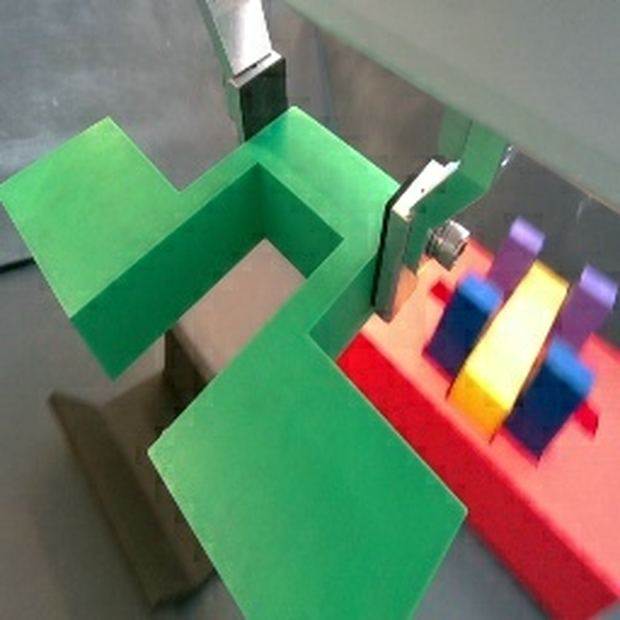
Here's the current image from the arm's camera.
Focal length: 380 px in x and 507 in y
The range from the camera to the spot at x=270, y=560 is 8.5 cm.
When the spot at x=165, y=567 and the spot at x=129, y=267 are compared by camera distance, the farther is the spot at x=165, y=567.
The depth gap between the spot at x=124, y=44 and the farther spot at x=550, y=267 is 7.1 cm.
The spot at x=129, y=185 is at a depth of 14.2 cm.
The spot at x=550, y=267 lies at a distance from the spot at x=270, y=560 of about 51.7 cm.
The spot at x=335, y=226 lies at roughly 13.1 cm from the camera.
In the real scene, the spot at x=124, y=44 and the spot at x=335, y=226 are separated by 39.6 cm, point to point.
